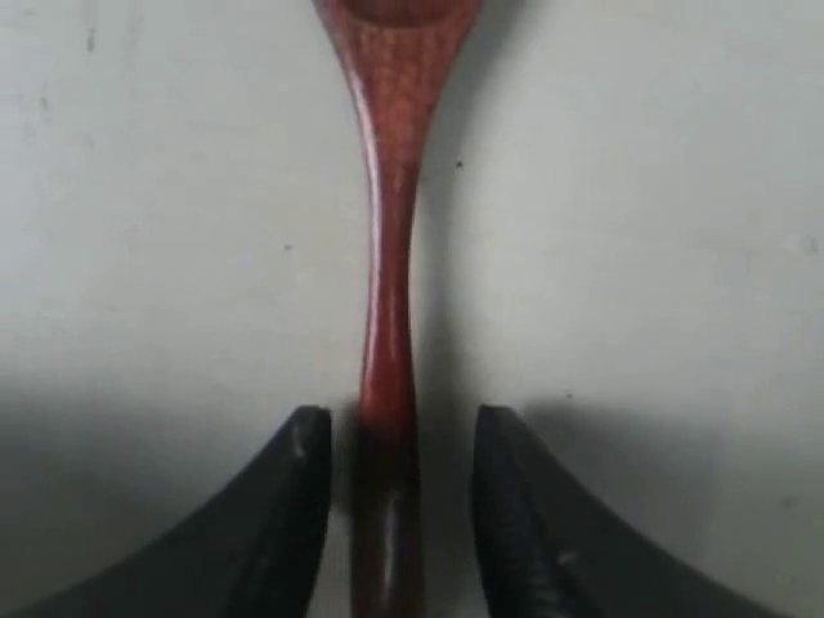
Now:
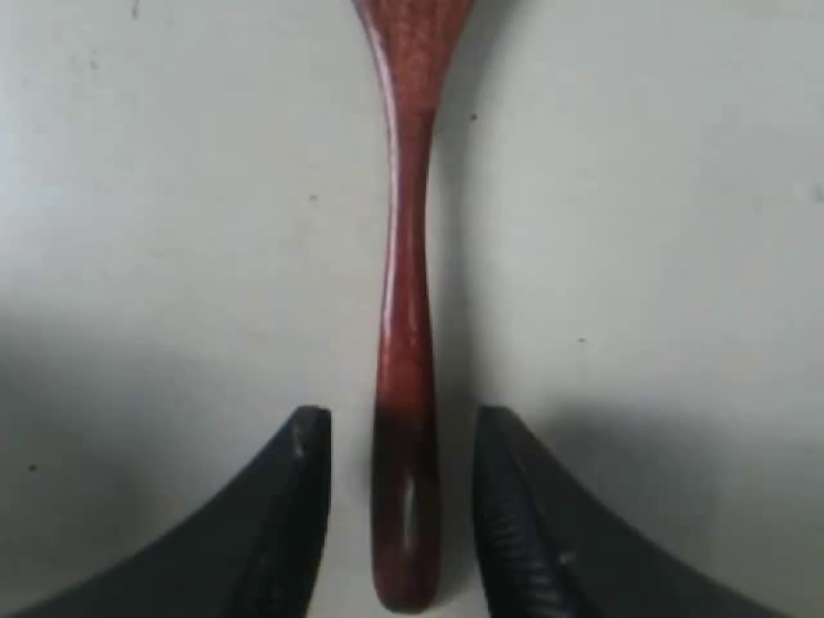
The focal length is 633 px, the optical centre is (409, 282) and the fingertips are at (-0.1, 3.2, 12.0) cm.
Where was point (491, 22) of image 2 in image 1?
[478, 66]
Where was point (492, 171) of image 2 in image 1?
[478, 216]
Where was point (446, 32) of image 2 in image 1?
[431, 80]
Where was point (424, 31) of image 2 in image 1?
[408, 78]
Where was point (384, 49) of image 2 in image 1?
[366, 96]
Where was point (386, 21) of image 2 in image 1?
[368, 65]
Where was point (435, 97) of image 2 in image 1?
[420, 147]
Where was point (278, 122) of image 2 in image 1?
[251, 169]
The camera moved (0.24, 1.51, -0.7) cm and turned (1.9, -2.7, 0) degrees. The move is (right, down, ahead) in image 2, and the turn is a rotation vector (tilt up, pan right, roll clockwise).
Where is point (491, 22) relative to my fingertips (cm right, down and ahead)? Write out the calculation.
Same point in image 1: (478, 66)
Lens distortion: small
With the camera's turn undone = (478, 66) rotated by (-1.9, 2.7, 0) degrees = (507, 88)
Parallax in y = 88 - 22 = 66 px
Pixels from centre = 88 - 282 = -194 px
Depth = (focal length * move down - pixels from centre * move ahead) / parallax = (633 * 1.51 - (-194) * (-0.7)) / 66 = (955.83 - 135.8) / 66 = 820.03 / 66 = 12.4 cm
Right of the camera = (x - centre x) * depth / focal length = (491 - 409) * 12.4 / 633 = 1.6 cm
Down from the camera = (y - centre y) * depth / focal length = (22 - 282) * 12.4 / 633 = -5.1 cm
Offset = (right, down, depth) - fingertips = (1.6, -5.1, 12.4) - (-0.1, 3.2, 12.0) = (1.7, -8.3, 0.4) cm
Between the fingers? no
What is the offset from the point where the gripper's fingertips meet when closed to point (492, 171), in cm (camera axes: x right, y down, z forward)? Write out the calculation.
Same point in image 1: (478, 216)
Lens distortion: small
With the camera's turn undone = (478, 216) rotated by (-1.9, 2.7, 0) degrees = (508, 237)
Parallax in y = 237 - 171 = 66 px
Pixels from centre = 237 - 282 = -45 px
Depth = (focal length * move down - pixels from centre * move ahead) / parallax = (633 * 1.51 - (-45) * (-0.7)) / 66 = (955.83 - 31.5) / 66 = 924.33 / 66 = 14.0 cm
Right of the camera = (x - centre x) * depth / focal length = (492 - 409) * 14.0 / 633 = 1.8 cm
Down from the camera = (y - centre y) * depth / focal length = (171 - 282) * 14.0 / 633 = -2.5 cm
Offset = (right, down, depth) - fingertips = (1.8, -2.5, 14.0) - (-0.1, 3.2, 12.0) = (1.9, -5.7, 2.0) cm
Between the fingers? no
